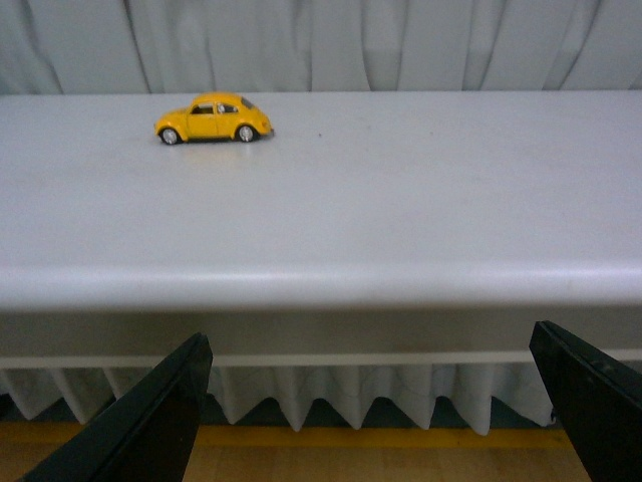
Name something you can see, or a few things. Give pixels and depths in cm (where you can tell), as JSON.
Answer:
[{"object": "desk", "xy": [421, 201]}, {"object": "yellow beetle toy", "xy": [215, 118], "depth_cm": 41.6}]

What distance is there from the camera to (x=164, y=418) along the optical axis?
0.254 feet

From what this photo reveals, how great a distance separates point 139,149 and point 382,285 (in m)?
0.319

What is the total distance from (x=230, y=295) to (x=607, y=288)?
0.730 feet

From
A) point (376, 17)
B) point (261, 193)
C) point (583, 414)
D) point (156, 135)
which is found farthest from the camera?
point (376, 17)

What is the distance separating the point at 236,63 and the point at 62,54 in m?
0.252

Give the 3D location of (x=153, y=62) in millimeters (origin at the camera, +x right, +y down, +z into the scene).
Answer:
(-237, -259, 561)

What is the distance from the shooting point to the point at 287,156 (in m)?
0.404

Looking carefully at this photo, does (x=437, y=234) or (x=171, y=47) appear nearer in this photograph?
(x=437, y=234)

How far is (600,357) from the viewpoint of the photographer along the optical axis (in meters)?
0.081

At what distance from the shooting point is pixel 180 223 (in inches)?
11.66

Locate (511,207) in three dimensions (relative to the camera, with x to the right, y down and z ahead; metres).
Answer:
(0.149, -0.030, 0.312)

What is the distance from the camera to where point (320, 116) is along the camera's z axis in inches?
19.95

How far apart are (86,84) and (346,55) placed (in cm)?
38.6

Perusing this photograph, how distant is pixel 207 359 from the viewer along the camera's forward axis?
0.323ft

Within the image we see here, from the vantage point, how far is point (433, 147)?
424 millimetres

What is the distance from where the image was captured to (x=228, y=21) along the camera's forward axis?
0.535 m

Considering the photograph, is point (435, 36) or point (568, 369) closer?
point (568, 369)
